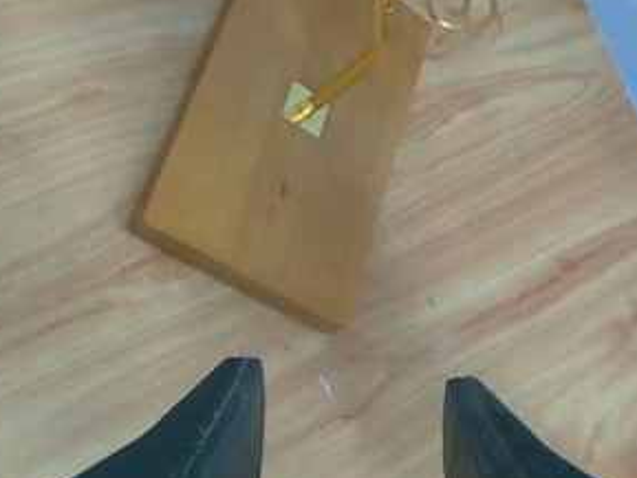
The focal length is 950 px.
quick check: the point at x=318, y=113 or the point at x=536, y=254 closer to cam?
The point at x=318, y=113 is closest.
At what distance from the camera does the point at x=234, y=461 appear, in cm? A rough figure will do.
Around 11 centimeters.
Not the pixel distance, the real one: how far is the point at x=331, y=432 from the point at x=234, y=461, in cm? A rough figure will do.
That's roughly 39 centimeters.
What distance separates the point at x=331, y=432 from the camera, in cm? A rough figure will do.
It's 49 centimeters away.
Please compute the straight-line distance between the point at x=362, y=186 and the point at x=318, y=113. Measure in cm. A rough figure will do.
About 5 centimeters apart.
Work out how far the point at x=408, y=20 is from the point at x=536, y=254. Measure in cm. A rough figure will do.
About 17 centimeters.
